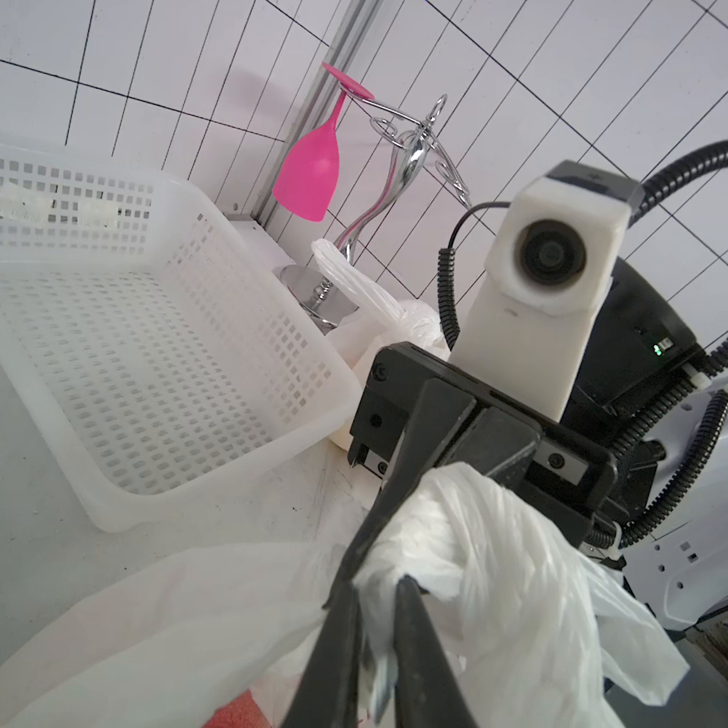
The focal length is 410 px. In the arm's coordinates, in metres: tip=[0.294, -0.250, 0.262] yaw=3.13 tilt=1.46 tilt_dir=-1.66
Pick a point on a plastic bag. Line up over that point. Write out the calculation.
Plastic bag: at (557, 630)
Going straight down, the gripper lands at: (361, 596)
Offset right in the picture ≈ 0.038 m
Offset up in the picture ≈ -0.006 m
Picture right, in the arm's axes = (cos(yaw), sin(yaw)) = (cos(3.13), sin(3.13)) = (-1.000, 0.012)
Picture up, in the arm's axes = (-sin(yaw), cos(yaw)) = (-0.012, -1.000)
Move = offset right · picture right + offset up · picture up = 0.038 · (-1.000, 0.012) + (-0.006) · (-0.012, -1.000) = (-0.038, 0.006) m
Goal = tip + move = (0.294, -0.250) + (-0.038, 0.006) = (0.256, -0.244) m
Length of the move = √((-0.038)² + 0.006²) = 0.038 m
Already lined up (within 0.02 m)? 0.038 ≥ 0.02, so no
